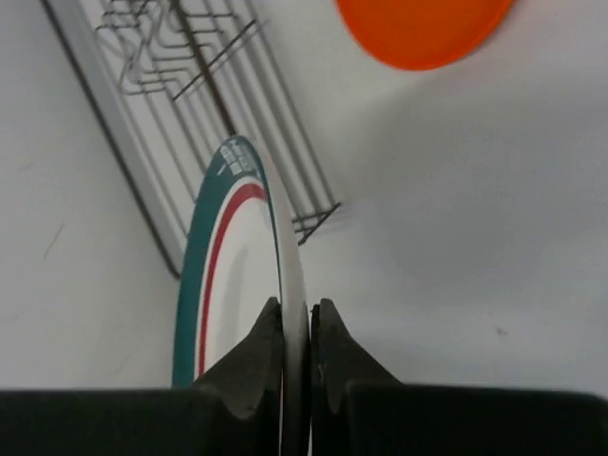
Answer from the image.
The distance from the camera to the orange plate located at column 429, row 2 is 313 millimetres.
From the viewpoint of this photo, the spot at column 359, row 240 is 469 millimetres away.
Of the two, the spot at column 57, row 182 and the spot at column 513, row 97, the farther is the spot at column 57, row 182.
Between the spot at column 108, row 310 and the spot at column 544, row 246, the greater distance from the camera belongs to the spot at column 108, row 310.
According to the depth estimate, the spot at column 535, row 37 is 284 millimetres from the camera.
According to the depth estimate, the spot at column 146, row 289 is 864 millimetres from the camera.
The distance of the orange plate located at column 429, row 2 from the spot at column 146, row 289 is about 720 millimetres.
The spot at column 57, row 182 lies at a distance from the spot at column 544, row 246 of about 751 millimetres.
